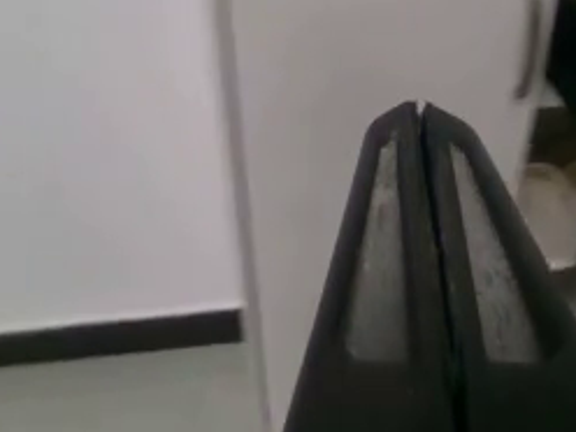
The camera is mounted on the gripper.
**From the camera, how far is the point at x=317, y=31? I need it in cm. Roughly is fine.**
48 cm

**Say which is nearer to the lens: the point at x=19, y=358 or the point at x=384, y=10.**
the point at x=384, y=10

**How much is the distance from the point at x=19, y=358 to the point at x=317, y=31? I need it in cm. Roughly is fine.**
74 cm

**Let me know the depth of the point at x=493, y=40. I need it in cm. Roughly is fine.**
50 cm

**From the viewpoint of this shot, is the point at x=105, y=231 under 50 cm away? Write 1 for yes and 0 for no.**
0

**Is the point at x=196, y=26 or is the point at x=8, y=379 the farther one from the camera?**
the point at x=8, y=379

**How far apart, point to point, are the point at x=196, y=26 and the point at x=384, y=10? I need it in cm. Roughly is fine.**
32 cm

